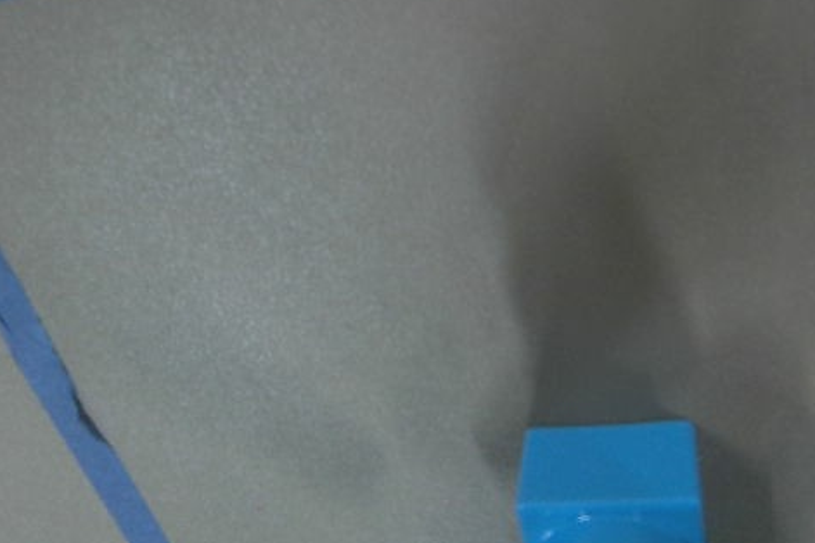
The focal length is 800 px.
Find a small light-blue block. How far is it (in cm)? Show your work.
Position in the image: (609, 491)
Edge pixels: (518, 495), (699, 495)
Apparent size = 699 - 518 = 181 px
Actual size ≈ 3.2 cm
Distance from the camera = focal length × actual size / apparent size = 800 × 3.2 / 181 = 14.1 cm
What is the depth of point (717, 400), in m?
0.158
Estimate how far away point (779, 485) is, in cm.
16.6
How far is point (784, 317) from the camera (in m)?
0.147
